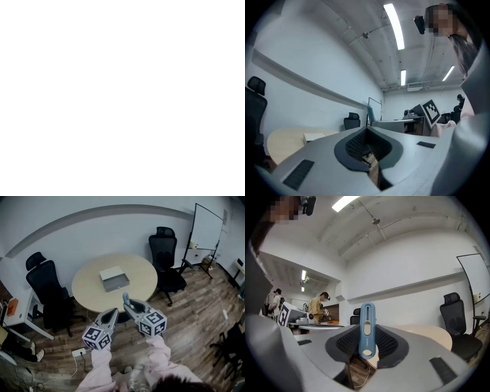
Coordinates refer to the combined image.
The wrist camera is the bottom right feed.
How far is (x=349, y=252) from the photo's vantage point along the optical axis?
1750 mm

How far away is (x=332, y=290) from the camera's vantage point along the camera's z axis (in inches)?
101.96

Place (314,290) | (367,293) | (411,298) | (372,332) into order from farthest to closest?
(314,290) → (367,293) → (411,298) → (372,332)

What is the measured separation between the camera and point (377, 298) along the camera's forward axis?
132.7cm

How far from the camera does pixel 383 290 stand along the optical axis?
1.151 metres

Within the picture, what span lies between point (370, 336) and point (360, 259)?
82.44 inches

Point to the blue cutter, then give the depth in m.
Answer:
(366, 326), 0.097 m

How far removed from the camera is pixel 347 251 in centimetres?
168.0

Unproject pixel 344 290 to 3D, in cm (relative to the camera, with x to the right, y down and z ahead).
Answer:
(-72.4, -12.9, 173.6)

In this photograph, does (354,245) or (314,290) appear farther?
(314,290)

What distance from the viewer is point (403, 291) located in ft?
3.375

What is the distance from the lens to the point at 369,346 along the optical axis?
0.264 feet

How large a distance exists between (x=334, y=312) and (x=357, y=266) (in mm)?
2206

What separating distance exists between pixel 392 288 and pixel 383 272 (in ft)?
1.332

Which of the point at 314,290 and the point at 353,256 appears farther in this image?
the point at 314,290

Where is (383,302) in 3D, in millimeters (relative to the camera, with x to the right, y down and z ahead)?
(360, 188, 1224)

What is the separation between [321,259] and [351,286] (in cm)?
124.5

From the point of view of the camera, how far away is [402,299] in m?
1.023
